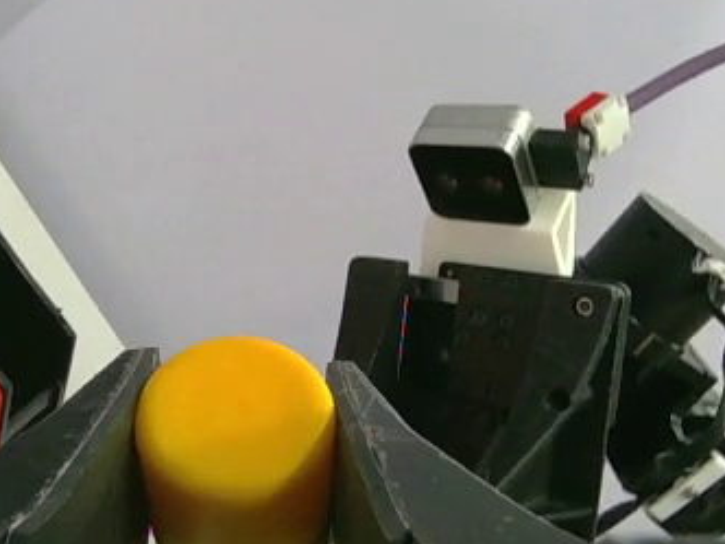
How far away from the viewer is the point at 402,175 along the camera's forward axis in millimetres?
856

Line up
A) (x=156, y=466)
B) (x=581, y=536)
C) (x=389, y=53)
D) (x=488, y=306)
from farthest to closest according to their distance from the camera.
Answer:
(x=389, y=53) → (x=488, y=306) → (x=581, y=536) → (x=156, y=466)

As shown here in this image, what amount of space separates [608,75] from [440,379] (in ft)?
1.88

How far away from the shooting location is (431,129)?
32.0 centimetres

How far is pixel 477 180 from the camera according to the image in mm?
317

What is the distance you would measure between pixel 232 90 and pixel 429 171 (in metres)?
0.58

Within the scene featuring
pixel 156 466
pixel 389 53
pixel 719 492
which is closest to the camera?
pixel 156 466

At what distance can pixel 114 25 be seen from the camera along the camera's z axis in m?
0.86

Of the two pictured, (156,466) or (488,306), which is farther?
(488,306)

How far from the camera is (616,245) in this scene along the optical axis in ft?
1.23

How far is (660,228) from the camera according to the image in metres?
0.36

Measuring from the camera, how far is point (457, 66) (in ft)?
2.74

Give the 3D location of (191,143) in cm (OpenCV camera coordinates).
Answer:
(-17.7, -13.3, 87.4)

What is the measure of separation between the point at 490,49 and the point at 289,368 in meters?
0.75

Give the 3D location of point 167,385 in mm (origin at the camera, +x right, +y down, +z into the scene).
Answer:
(-29, 17, 124)

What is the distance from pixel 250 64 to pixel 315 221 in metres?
0.17

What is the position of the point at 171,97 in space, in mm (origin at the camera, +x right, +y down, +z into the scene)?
(-197, -180, 870)

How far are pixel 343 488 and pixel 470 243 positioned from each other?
9.24 inches

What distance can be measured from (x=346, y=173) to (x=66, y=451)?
775mm

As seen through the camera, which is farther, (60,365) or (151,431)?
(60,365)

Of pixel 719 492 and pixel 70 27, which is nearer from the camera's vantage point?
pixel 719 492

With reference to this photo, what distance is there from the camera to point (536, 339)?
0.29 m

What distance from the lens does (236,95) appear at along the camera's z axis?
0.86m
